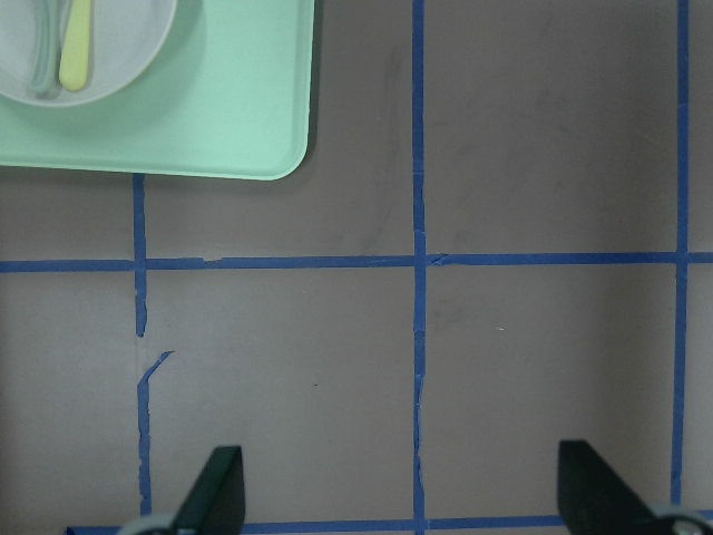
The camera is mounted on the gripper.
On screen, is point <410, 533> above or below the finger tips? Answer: Below.
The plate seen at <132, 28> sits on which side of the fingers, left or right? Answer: Left.
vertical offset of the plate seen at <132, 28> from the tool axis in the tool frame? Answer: Up by 23.4 cm.
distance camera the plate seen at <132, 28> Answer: 44.3 cm.
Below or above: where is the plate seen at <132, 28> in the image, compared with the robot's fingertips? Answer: Above.
